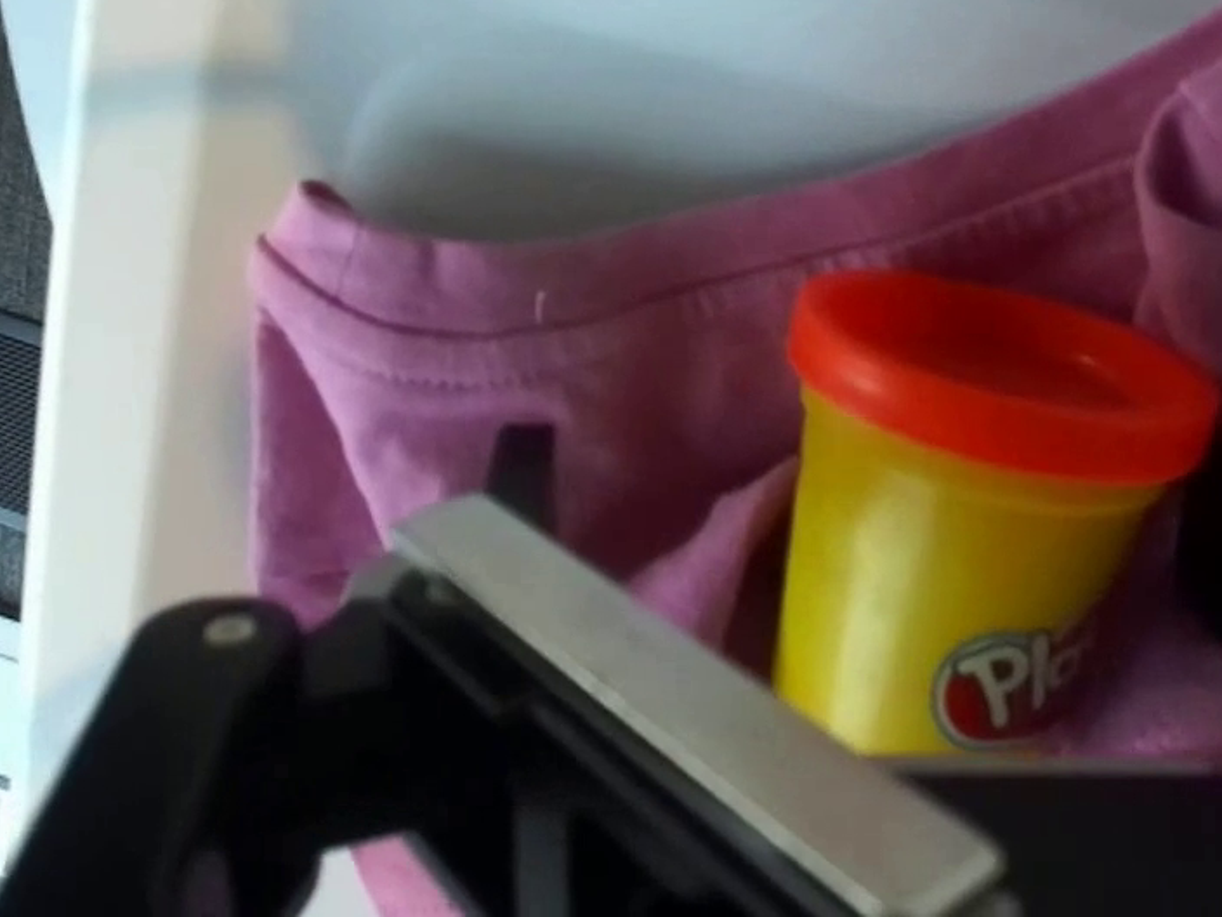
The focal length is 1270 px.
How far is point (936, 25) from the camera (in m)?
0.172
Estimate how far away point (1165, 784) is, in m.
0.093
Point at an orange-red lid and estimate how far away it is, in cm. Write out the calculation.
Pixel: (990, 372)
Edge pixels: (792, 325), (1211, 430)
Span in the image = sqrt((1211 - 792)^2 + (430 - 325)^2) = 432 px
Actual span ≈ 4.5 cm
Distance = focal length * actual span / span in the image = 1270 * 4.5 / 432 = 13.2 cm
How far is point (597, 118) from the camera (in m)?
0.186
